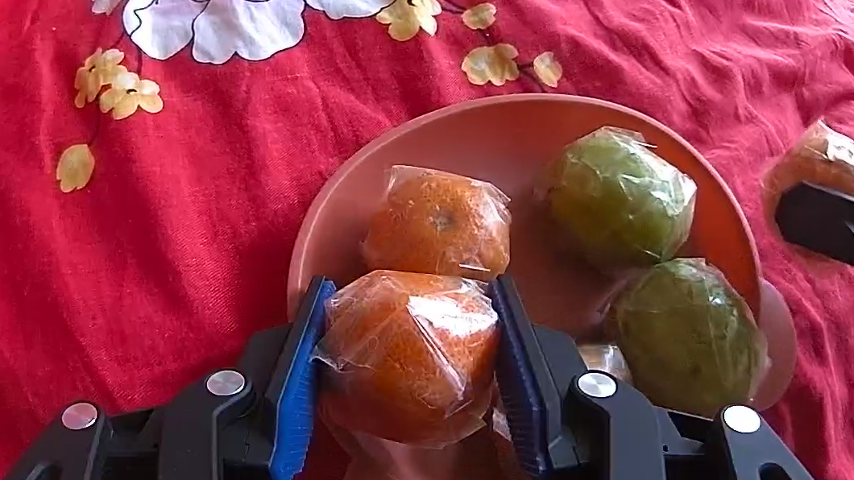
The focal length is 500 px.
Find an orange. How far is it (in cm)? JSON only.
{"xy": [441, 222], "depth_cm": 12.7}
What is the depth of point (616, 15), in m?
0.223
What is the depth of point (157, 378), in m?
0.110
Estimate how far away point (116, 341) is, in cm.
11.3
